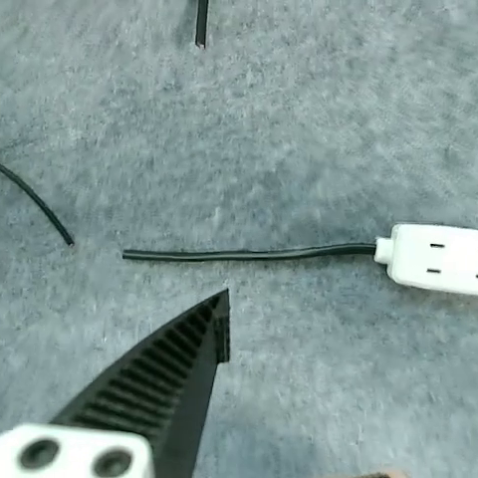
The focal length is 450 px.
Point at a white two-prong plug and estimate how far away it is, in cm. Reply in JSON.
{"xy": [425, 256], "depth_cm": 20.9}
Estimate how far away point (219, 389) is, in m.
0.24
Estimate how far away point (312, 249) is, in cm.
22.8
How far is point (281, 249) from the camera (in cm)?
23.3
